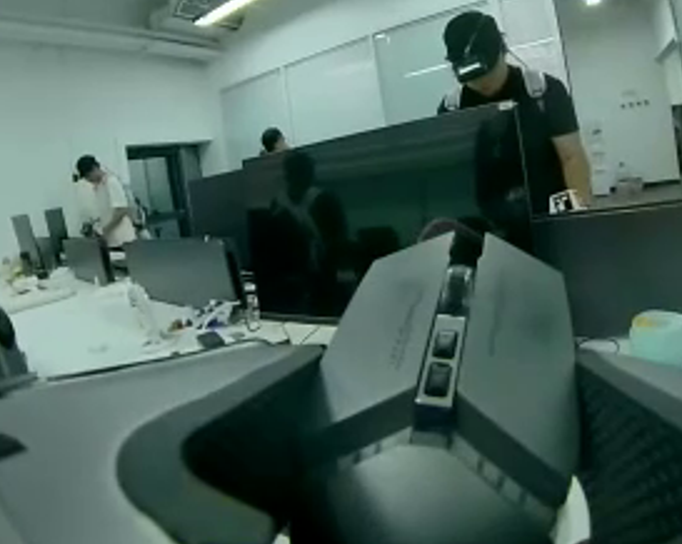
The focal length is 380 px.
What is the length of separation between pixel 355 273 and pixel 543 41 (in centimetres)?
265.2

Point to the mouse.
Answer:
(438, 500)

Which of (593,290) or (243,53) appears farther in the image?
(243,53)

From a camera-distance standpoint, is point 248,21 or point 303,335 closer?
point 303,335

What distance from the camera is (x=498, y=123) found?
0.501m

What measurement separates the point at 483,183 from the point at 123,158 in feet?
15.512

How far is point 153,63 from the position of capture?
13.644 feet

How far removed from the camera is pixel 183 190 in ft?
16.691

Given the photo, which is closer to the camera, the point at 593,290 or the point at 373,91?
the point at 593,290

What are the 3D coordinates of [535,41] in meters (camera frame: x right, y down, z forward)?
(1.407, -1.719, 2.200)

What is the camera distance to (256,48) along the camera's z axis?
3915mm

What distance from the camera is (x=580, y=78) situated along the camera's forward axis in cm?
233.9

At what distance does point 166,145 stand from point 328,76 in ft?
8.295

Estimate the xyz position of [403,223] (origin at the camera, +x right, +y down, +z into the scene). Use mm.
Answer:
(104, -81, 641)

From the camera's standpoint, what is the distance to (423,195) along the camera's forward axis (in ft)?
1.988

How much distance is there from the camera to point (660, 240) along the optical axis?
1.553 ft

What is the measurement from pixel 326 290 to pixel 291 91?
3616 millimetres

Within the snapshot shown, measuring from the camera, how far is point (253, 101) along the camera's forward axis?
4.185m
